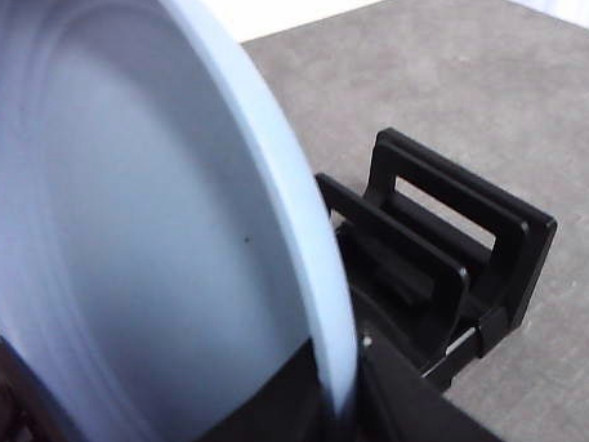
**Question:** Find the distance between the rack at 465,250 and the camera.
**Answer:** I'd say 32.1 centimeters.

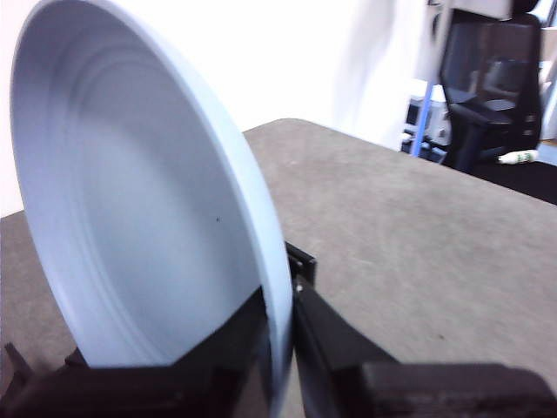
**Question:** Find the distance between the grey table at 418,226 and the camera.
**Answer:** I'd say 57.2 centimeters.

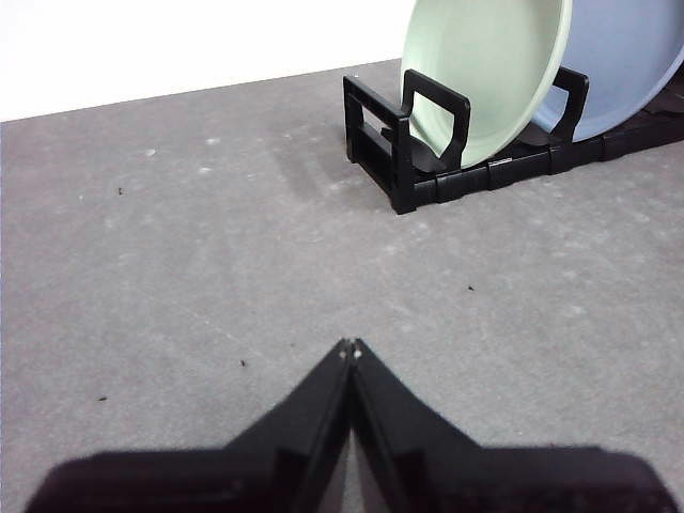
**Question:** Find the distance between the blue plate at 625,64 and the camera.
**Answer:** I'd say 41.1 centimeters.

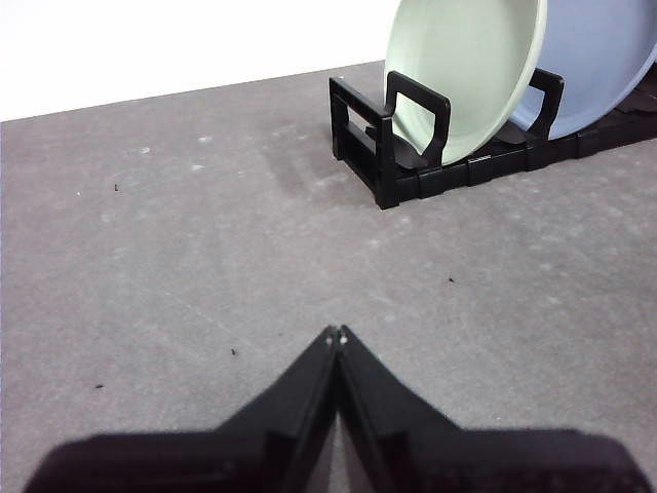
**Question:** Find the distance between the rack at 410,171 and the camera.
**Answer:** I'd say 39.0 centimeters.

